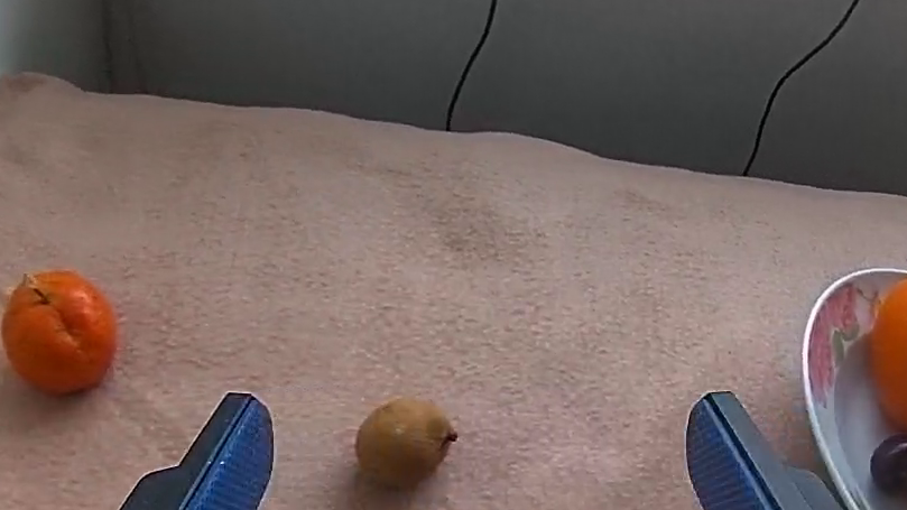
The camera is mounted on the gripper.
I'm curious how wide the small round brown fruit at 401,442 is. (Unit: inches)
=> 1.0
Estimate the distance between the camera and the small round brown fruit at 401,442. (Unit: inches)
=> 7.5
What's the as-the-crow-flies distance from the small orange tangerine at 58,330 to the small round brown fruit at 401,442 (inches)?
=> 4.4
